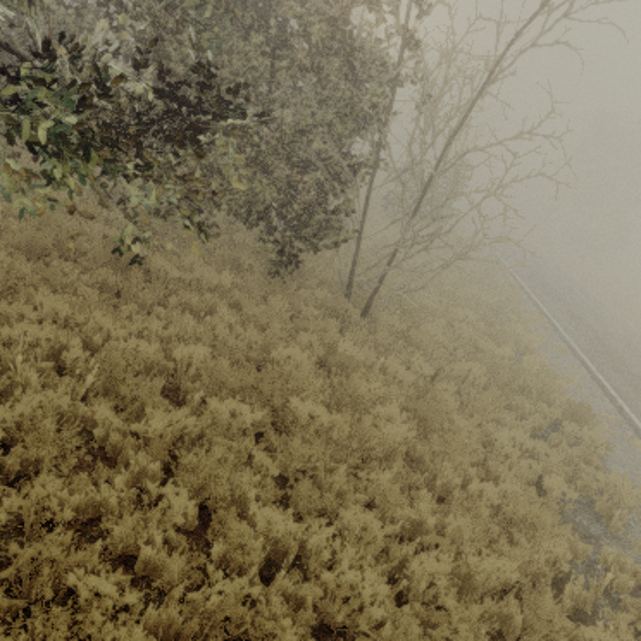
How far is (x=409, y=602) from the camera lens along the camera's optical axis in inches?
202

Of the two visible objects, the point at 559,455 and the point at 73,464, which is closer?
the point at 73,464

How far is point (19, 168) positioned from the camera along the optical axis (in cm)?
620

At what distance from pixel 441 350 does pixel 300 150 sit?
4.95 metres

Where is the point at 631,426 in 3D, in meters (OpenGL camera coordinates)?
(7.41, -2.53, -12.49)

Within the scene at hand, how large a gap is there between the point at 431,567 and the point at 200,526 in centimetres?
220

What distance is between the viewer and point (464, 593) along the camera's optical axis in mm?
5541

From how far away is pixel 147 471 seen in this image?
525cm

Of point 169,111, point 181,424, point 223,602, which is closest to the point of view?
point 223,602

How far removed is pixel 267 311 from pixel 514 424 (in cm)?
477

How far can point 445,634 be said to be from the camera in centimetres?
463

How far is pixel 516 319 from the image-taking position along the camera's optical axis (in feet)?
55.9

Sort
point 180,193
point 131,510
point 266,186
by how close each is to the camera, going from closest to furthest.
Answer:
1. point 131,510
2. point 180,193
3. point 266,186

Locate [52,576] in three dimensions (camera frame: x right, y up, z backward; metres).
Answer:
(-1.74, -1.69, -3.73)

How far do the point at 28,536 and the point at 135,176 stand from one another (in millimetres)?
3785

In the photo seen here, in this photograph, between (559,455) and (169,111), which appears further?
(559,455)

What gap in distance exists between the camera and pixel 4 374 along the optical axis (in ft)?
18.3

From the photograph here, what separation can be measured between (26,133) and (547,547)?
23.2ft

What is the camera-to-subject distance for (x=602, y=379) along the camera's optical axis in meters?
14.9

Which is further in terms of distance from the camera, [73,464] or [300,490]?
[300,490]

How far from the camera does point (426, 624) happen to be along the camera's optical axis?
4.97m

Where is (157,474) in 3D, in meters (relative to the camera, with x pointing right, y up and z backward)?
(-1.51, -1.46, -5.28)
